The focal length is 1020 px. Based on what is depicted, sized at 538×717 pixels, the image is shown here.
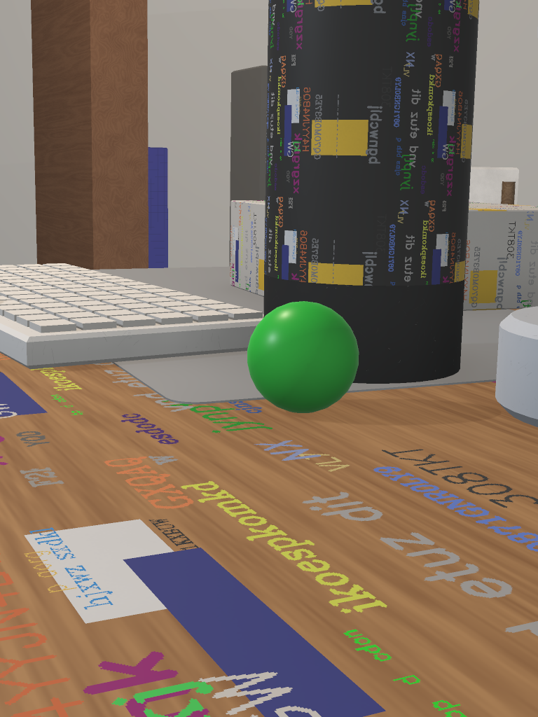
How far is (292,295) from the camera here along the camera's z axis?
421mm

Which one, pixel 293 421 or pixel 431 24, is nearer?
pixel 293 421

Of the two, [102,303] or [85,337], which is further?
[102,303]

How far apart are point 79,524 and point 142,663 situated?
0.074 meters

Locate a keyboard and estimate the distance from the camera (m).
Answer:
[109, 318], 0.463 m

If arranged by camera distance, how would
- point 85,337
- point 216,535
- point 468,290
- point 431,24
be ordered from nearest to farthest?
point 216,535
point 431,24
point 85,337
point 468,290

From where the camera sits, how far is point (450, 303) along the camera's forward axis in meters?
0.424

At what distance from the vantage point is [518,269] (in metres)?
0.649

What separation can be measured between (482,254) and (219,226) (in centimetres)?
348.1

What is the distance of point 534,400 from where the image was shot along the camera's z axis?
0.345 meters

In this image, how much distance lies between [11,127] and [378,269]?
4.064m

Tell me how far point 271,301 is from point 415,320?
0.063 m

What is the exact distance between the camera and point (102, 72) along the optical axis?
250.5 cm

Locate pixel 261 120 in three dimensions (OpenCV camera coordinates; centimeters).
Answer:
(-1.6, -51.1, 218.2)

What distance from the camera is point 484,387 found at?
0.414 meters

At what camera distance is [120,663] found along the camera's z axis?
0.581 feet

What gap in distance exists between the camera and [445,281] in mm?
419

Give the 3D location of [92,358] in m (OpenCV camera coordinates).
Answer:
(-0.077, 0.000, 0.443)
